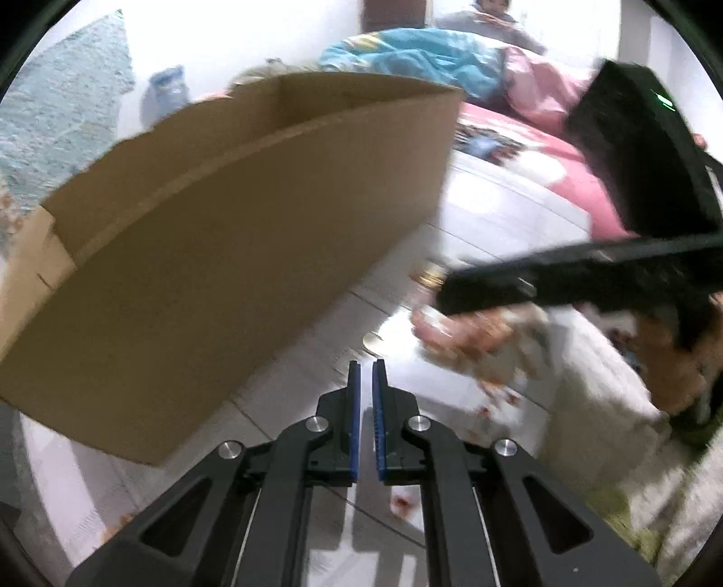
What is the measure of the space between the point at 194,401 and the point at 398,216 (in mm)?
163

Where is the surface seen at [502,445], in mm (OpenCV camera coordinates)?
(40, 41, 66)

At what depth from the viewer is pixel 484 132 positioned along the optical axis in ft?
1.02

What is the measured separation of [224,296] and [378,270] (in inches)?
4.65

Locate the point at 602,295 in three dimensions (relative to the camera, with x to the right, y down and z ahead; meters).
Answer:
(0.073, -0.003, 0.061)

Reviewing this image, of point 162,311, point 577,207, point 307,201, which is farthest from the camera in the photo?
point 577,207

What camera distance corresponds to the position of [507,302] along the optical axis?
3.87 inches

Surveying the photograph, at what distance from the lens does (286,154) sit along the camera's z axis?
78mm

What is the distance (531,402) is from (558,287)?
3.57 inches

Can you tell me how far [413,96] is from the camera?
18.1 centimetres

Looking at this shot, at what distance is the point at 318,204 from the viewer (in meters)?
0.11

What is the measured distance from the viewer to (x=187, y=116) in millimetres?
182

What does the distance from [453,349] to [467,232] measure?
11.6 cm

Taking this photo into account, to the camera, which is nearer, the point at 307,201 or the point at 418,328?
the point at 307,201

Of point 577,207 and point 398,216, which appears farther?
point 577,207

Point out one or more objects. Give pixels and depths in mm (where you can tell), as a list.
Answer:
- bracelet (373, 344)
- pink bedspread (563, 184): 259 mm

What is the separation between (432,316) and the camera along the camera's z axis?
0.17 metres

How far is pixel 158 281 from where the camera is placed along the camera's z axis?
66mm
